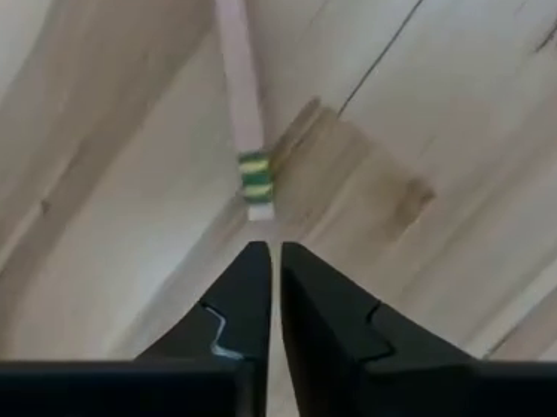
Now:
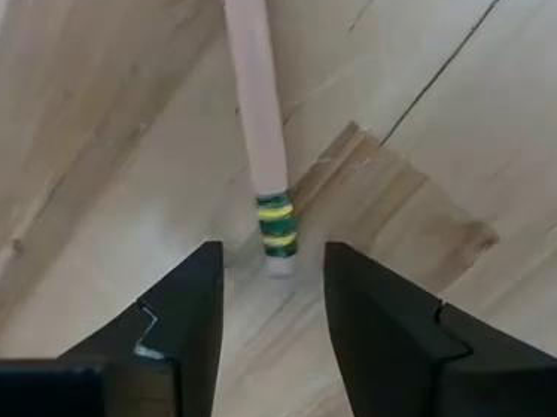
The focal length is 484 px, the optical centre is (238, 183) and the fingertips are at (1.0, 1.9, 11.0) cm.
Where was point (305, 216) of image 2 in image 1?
[279, 174]
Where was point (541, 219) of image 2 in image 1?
[468, 178]
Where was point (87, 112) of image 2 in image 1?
[106, 91]
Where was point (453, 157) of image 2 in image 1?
[395, 125]
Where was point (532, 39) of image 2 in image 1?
[448, 32]
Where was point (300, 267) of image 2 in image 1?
[276, 217]
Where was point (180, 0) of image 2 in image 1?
out of view
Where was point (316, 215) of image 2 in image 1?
[288, 173]
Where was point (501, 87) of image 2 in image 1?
[428, 69]
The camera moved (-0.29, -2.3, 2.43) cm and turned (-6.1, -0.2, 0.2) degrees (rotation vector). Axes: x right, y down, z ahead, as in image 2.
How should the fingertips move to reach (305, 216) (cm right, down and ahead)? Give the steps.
Match in image 1: (279, 174)
Lens distortion: small
With the camera's turn undone = (279, 174) rotated by (6.1, 0.2, -0.2) degrees = (281, 122)
Disparity in y = 122 − 216 = -94 px
Pixels from centre = 122 − 183 = -61 px
Depth = (focal length × move down − pixels from centre × move ahead) / disparity = (484 × (-2.3) − (-61) × 2.43) / (-94) = (-1113.2 − (-148.23)) / (-94) = -964.97 / (-94) = 10.3 cm
Right of the camera = (x − centre x) × depth / focal length = (305 − 238) × 10.3 / 484 = 1.4 cm
Down from the camera = (y − centre y) × depth / focal length = (216 − 183) × 10.3 / 484 = 0.7 cm
Offset = (right, down, depth) − fingertips = (1.4, 0.7, 10.3) − (1.0, 1.9, 11.0) = (0.4, -1.2, -0.7) cm
Between the fingers? maybe
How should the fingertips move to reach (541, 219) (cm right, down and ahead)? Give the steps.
Match in image 1: (468, 178)
Lens distortion: small
With the camera's turn undone = (468, 178) rotated by (6.1, 0.2, -0.2) degrees = (472, 125)
Disparity in y = 125 − 219 = -94 px
Pixels from centre = 125 − 183 = -58 px
Depth = (focal length × move down − pixels from centre × move ahead) / disparity = (484 × (-2.3) − (-58) × 2.43) / (-94) = (-1113.2 − (-140.94)) / (-94) = -972.26 / (-94) = 10.3 cm
Right of the camera = (x − centre x) × depth / focal length = (541 − 238) × 10.3 / 484 = 6.4 cm
Down from the camera = (y − centre y) × depth / focal length = (219 − 183) × 10.3 / 484 = 0.8 cm
Offset = (right, down, depth) − fingertips = (6.4, 0.8, 10.3) − (1.0, 1.9, 11.0) = (5.4, -1.1, -0.7) cm
Between the fingers? no
